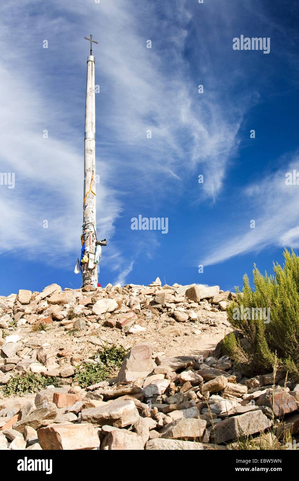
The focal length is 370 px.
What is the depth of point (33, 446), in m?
4.383
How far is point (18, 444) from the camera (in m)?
4.719
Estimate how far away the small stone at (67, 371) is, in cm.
835.2
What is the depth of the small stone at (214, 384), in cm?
586.7
